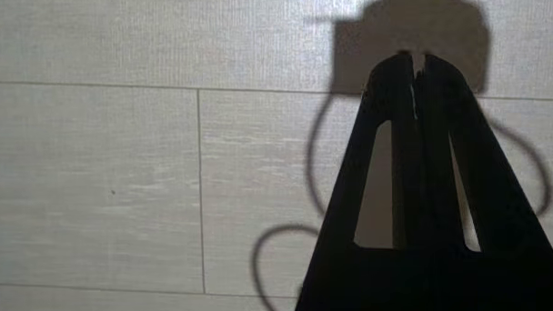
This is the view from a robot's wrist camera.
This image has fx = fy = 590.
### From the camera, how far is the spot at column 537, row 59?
48 centimetres

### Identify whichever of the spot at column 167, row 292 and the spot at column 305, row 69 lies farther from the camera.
the spot at column 167, row 292

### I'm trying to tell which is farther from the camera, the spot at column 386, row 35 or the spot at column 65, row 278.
the spot at column 65, row 278

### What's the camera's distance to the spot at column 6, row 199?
60 centimetres

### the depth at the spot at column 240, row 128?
54 centimetres

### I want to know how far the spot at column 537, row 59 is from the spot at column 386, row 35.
13 centimetres

